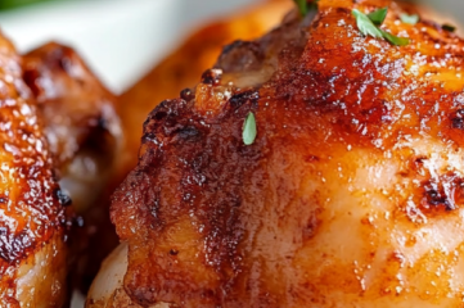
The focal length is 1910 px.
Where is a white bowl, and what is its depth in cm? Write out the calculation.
Pixel: (107, 25)
Edge pixels: (5, 34), (178, 18)
Span in pixels = √((178 - 5)² + (34 - 18)²) = 174 px
Actual span ≈ 6.1 cm
Depth = focal length × actual span / span in pixels = 1910 × 6.1 / 174 = 67.0 cm
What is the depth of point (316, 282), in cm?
35.9
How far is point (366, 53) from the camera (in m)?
0.38
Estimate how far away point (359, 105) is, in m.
0.37
